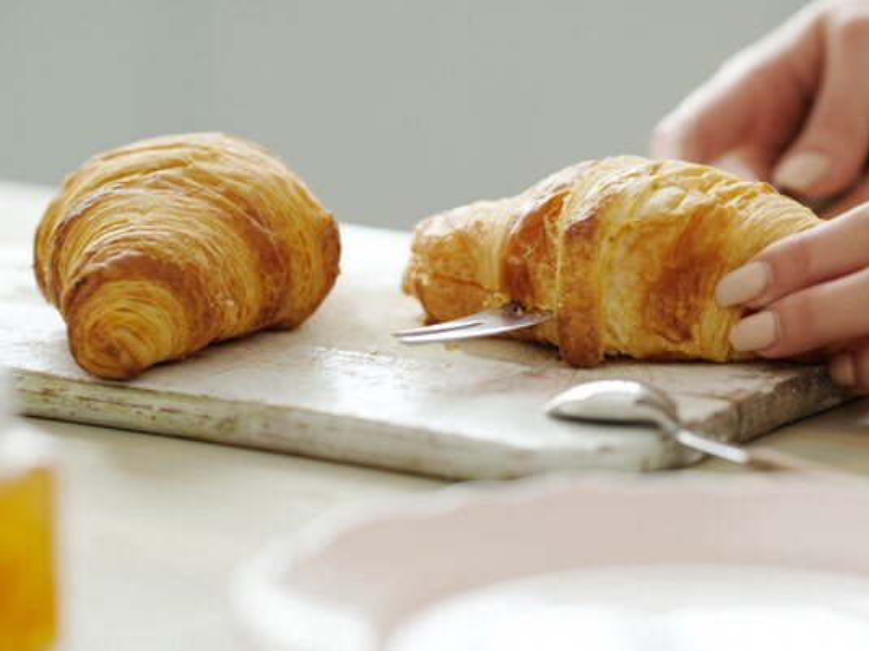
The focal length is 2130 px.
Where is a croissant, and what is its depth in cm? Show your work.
Location: (608, 257)
Edges: (406, 270), (819, 221)
Span in the image = sqrt((819 - 406)^2 + (270 - 221)^2) = 416 px
True span: about 12.5 cm
Distance = focal length * true span / span in the image = 2130 * 12.5 / 416 = 64.0 cm
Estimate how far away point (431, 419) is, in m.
0.580
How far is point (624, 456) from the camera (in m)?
0.564
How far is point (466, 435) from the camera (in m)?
0.569
